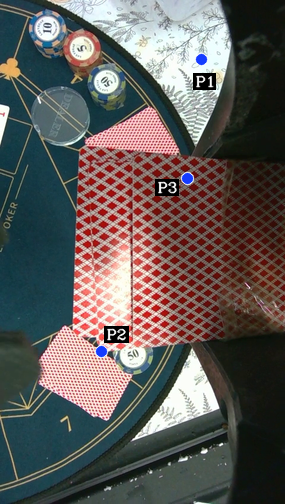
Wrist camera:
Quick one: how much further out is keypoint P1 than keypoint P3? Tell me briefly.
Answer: Depth difference is 21.1 centimetres.
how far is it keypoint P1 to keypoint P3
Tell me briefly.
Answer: About 29.4 centimetres.
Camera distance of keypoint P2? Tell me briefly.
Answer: The depth is 28.2 centimetres.
